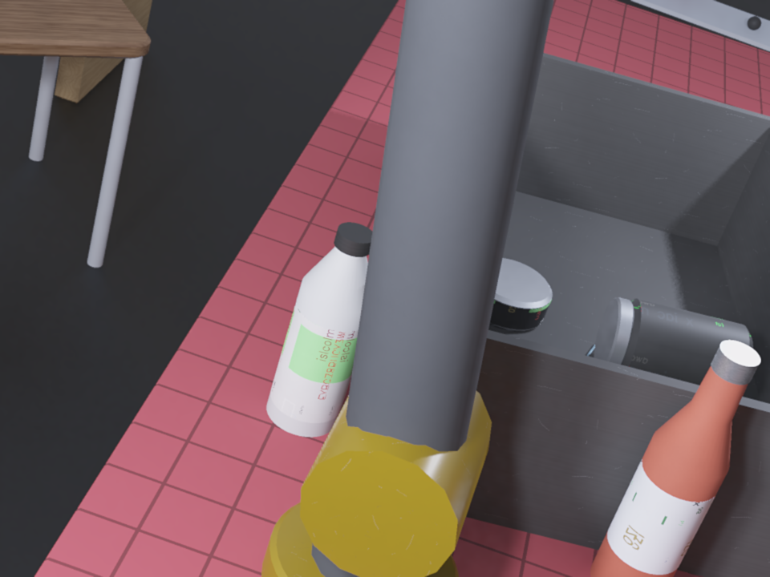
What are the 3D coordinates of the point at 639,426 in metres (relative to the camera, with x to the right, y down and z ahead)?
(0.195, 0.106, 1.089)

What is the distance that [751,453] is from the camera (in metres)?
1.096

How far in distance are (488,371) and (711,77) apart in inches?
48.08

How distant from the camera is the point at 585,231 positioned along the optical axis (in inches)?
63.47

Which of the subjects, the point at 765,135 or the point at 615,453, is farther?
the point at 765,135

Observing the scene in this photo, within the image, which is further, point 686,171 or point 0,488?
point 0,488

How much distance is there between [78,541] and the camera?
3.313ft

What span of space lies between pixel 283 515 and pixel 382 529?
5.13 inches

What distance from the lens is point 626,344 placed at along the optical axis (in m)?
1.304

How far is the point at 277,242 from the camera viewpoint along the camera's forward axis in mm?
1419

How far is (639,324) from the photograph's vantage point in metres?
1.305

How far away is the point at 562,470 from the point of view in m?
1.115

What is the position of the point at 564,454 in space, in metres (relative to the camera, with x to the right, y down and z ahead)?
(0.139, 0.129, 1.107)

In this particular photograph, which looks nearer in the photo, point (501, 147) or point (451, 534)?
point (501, 147)

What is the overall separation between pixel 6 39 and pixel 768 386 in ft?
4.614

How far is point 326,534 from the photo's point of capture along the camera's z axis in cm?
94.7

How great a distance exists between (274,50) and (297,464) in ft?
8.645
